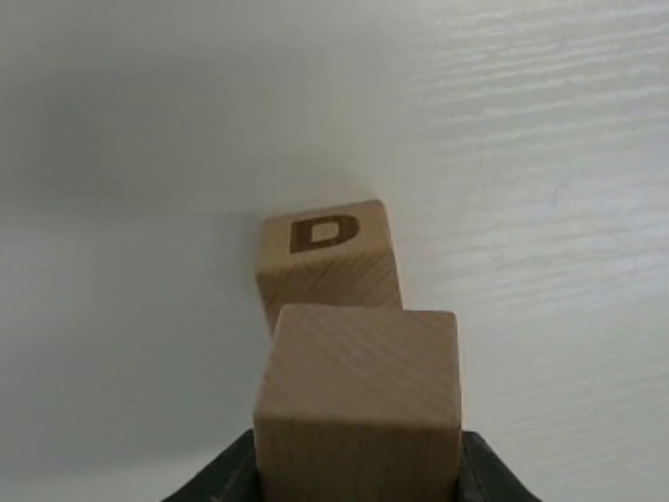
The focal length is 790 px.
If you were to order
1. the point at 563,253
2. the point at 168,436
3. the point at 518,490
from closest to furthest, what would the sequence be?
the point at 518,490 < the point at 563,253 < the point at 168,436

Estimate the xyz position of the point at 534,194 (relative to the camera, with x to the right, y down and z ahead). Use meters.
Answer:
(0.049, -0.014, 0.191)

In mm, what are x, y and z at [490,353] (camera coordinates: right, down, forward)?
(42, 28, 209)

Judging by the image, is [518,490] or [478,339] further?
[478,339]

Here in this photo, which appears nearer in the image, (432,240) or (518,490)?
(518,490)

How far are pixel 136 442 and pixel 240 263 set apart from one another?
0.208 ft

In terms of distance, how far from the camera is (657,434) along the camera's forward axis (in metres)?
0.222

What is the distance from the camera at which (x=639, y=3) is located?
17.3 cm

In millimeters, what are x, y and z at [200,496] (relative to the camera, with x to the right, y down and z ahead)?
(-18, 32, 103)

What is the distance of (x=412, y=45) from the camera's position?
17.6 cm

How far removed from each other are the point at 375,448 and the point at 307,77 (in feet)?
0.313

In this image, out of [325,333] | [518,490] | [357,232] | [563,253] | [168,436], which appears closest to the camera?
[518,490]

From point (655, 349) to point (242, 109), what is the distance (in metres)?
0.126

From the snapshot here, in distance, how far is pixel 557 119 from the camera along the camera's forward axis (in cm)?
18.3

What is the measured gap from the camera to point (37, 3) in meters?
0.172

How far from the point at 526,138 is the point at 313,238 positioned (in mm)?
56

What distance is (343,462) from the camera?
0.113m

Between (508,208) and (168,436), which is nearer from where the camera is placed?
(508,208)

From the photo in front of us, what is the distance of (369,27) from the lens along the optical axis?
0.574ft

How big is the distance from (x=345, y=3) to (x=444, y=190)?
4.8 centimetres

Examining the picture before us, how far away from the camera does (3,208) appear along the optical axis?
190 millimetres

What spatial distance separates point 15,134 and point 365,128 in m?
0.077

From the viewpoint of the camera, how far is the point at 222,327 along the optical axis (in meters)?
0.205
